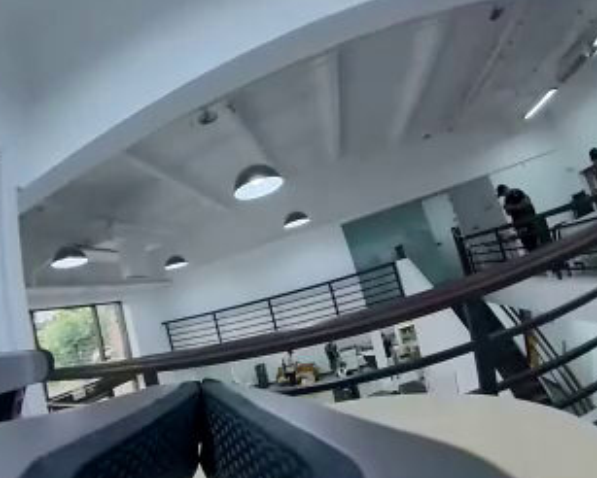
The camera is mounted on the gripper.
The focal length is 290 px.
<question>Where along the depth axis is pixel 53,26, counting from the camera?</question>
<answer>51.9 inches</answer>
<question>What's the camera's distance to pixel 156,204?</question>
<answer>198.2 inches</answer>
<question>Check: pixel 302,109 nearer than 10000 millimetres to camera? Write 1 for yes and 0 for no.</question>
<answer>1</answer>
